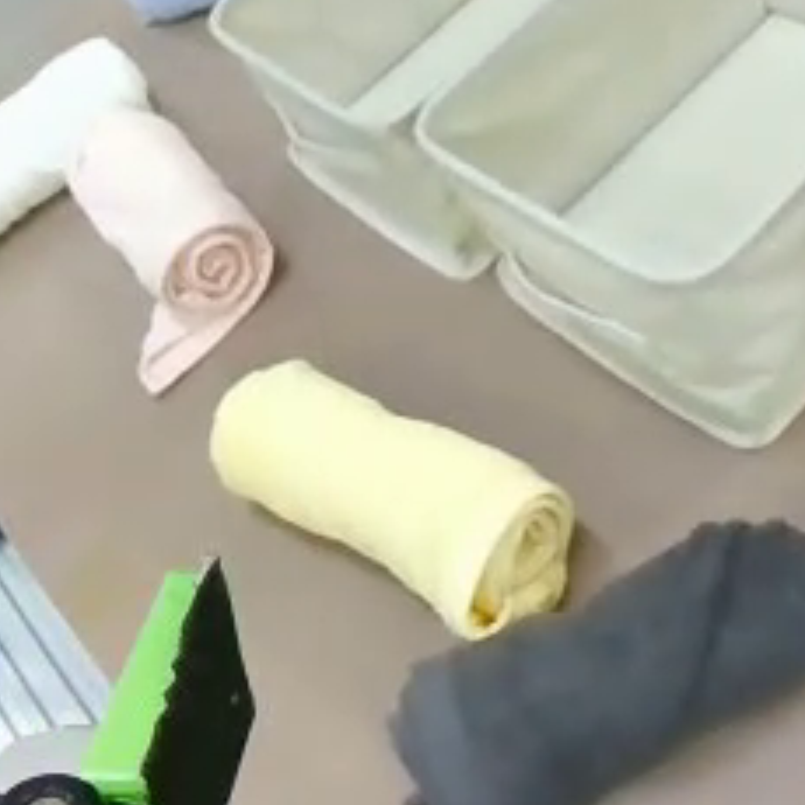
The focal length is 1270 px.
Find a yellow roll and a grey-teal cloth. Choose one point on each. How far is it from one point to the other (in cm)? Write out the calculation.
Yellow roll: at (421, 498), depth ≈ 59.9 cm
Grey-teal cloth: at (530, 726), depth ≈ 52.4 cm
Offset in the image plane ≈ 10.2 cm
Depth offset = 59.9 - 52.4 = 7.5 cm
Total distance = √(offset in the image plane² + depth offset²) = √(10.2² + 7.5²) = 12.7 cm
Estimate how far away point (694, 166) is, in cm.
78.3
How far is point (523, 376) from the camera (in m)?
0.729
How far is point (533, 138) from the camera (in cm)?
74.9
